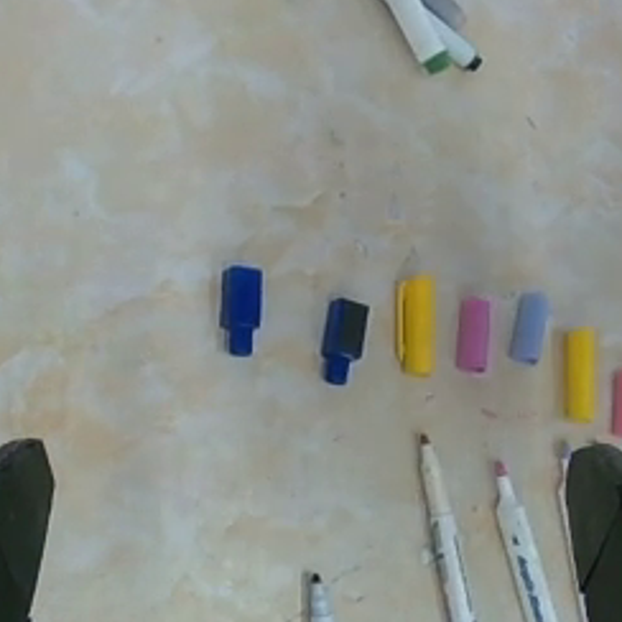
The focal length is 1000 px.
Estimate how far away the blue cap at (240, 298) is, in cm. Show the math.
Real span ~ 3.4 cm
Opposite edges: (240, 266), (240, 355)
Span in the image = 355 - 266 = 89 px
Distance = focal length * real span / span in the image = 1000 * 3.4 / 89 = 38.2 cm
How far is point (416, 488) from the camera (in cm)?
40.9
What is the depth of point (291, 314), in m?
0.397
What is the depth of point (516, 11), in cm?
47.4
